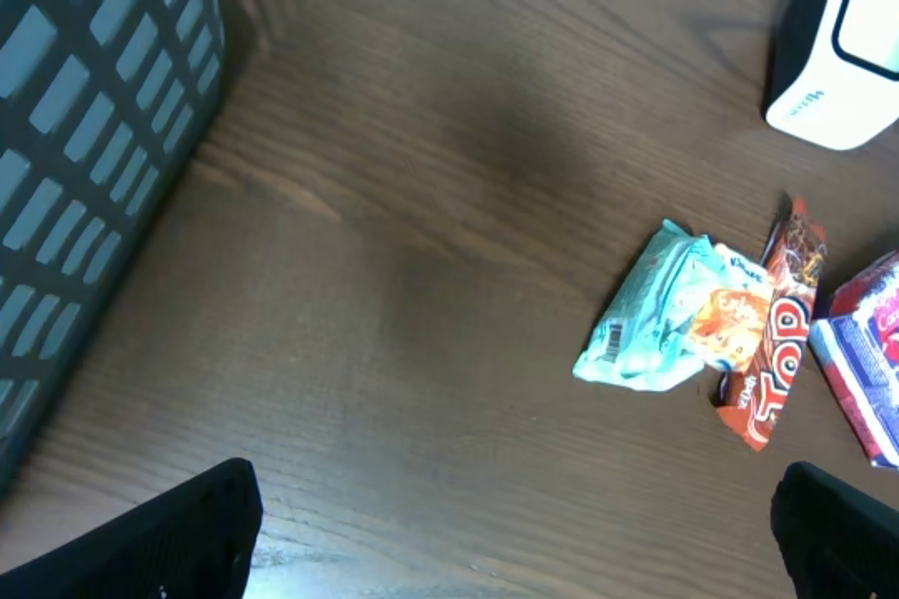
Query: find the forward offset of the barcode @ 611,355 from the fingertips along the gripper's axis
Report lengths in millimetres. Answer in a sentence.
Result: In the pointing direction, the distance still to close between the jaws and the barcode @ 611,355 is 209 mm.
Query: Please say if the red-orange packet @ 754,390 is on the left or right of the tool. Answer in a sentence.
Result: In this image, the red-orange packet @ 754,390 sits on the gripper's right.
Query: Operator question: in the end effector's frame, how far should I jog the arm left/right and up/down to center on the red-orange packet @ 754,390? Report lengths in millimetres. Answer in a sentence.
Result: To center the red-orange packet @ 754,390 on the tool axis, the gripper moves 157 mm right and 135 mm down.
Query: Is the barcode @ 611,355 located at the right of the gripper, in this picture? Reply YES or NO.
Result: YES
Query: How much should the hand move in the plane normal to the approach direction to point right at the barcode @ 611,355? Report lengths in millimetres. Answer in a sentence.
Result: To line the gripper up with the barcode @ 611,355 in its own frame, it should move 59 mm right and 102 mm down.
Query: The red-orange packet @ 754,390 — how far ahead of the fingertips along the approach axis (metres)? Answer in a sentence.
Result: Only counting the approach direction, the red-orange packet @ 754,390 is forward of the fingertip plane by 0.220 m.
